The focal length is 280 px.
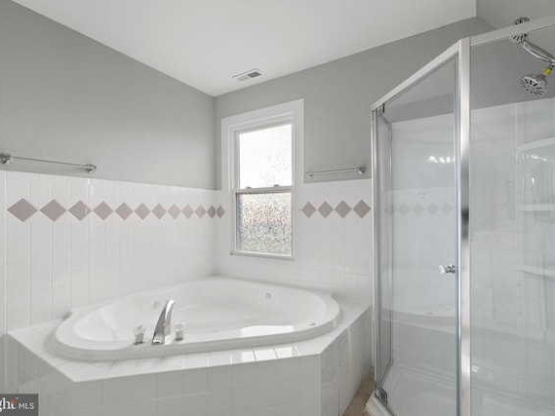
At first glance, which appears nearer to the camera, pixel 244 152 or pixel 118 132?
pixel 118 132

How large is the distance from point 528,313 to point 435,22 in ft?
6.21

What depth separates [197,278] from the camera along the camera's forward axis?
2911 millimetres

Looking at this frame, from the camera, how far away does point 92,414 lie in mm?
1221

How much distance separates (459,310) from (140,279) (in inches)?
90.4

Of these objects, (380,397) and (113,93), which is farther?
(113,93)

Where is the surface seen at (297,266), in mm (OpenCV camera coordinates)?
(181, 537, 2593)

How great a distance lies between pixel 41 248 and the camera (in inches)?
72.2

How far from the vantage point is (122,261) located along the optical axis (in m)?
2.28

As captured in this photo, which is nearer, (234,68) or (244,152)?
(234,68)

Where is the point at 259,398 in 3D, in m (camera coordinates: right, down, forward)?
(-0.08, 0.92, 1.37)

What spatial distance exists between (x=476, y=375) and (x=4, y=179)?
8.93 feet

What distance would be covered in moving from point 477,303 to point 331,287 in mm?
1212

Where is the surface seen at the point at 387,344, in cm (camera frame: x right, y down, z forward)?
(71, 88, 181)

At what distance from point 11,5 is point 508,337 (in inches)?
133

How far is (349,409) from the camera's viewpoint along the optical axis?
1.71m

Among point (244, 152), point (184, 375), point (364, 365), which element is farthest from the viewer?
point (244, 152)

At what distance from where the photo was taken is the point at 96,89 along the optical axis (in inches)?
84.3

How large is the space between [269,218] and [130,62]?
181cm

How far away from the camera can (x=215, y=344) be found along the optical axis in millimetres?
1473

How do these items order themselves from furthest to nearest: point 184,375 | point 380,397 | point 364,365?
point 364,365 → point 380,397 → point 184,375

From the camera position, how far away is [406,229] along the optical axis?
5.66 ft

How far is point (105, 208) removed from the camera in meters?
2.18
